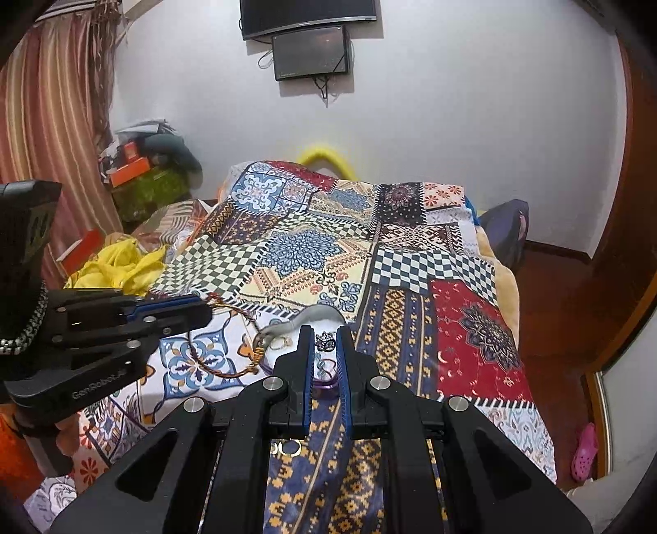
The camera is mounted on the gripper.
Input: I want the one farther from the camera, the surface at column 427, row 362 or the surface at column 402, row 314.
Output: It would be the surface at column 402, row 314.
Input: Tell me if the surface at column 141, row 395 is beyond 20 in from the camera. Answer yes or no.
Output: No.
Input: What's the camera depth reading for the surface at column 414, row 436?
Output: It's about 2.1 in away.
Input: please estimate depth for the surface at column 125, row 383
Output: About 3.3 in.
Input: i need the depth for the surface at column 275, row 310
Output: The surface at column 275, row 310 sits about 12.5 in away.
